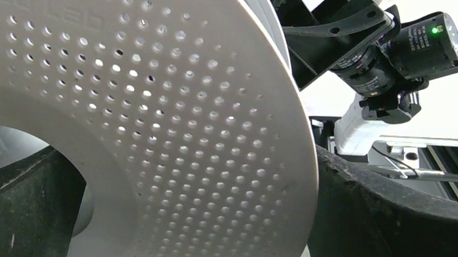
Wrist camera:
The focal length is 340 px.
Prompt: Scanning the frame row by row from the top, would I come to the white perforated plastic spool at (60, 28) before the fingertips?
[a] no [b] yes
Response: [b] yes

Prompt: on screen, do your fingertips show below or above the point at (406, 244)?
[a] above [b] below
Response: [a] above

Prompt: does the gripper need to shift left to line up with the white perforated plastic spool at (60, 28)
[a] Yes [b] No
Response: [a] Yes

